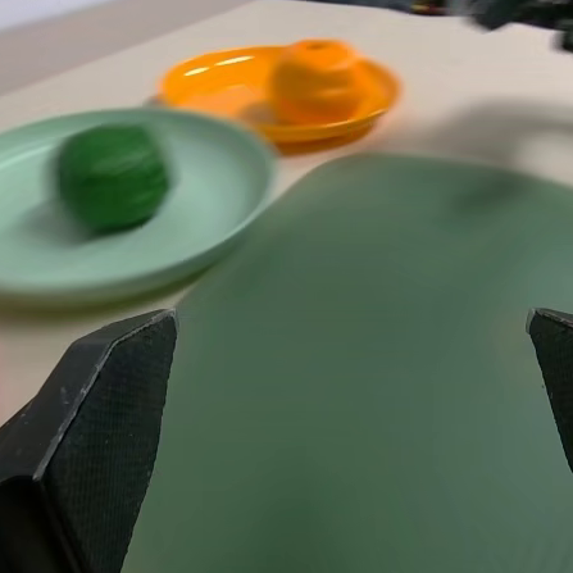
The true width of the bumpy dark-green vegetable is 5.3 centimetres.
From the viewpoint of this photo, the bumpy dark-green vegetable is 24.8 centimetres away.
